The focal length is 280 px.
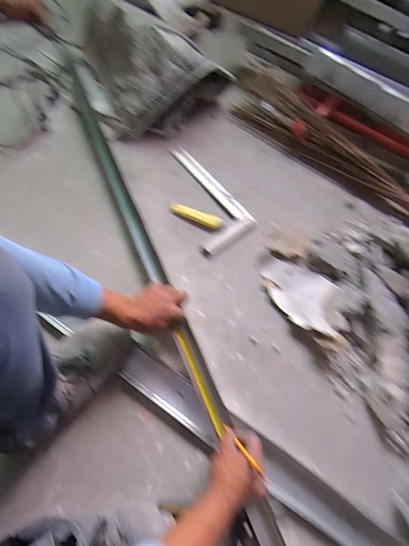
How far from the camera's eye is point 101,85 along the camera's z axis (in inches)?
37.18

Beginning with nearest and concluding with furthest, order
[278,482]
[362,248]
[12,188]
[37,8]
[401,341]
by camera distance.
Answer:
1. [278,482]
2. [401,341]
3. [362,248]
4. [12,188]
5. [37,8]

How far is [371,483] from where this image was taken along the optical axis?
0.550 meters

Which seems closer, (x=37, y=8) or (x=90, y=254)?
(x=90, y=254)

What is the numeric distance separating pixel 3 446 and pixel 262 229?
699 millimetres

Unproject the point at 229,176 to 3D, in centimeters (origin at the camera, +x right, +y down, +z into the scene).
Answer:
(7.3, -28.2, 83.6)

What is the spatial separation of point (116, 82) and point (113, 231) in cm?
50.1

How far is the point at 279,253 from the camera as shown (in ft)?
2.425

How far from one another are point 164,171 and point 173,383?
59.4 cm

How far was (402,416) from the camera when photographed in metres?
0.586

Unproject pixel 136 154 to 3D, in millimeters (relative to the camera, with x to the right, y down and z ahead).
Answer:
(-207, -361, 870)

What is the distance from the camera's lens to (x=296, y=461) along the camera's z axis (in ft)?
1.837

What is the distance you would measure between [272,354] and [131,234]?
465mm

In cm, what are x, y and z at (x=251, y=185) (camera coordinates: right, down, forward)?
(13.9, -25.8, 84.0)

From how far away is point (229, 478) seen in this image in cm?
43.8

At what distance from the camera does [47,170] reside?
0.849 m

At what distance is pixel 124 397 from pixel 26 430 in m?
0.202

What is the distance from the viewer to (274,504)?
535 mm

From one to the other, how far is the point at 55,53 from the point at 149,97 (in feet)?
1.474

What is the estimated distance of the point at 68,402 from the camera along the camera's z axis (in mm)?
520

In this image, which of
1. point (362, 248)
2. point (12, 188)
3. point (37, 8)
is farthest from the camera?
point (37, 8)

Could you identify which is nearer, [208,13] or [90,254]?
[90,254]
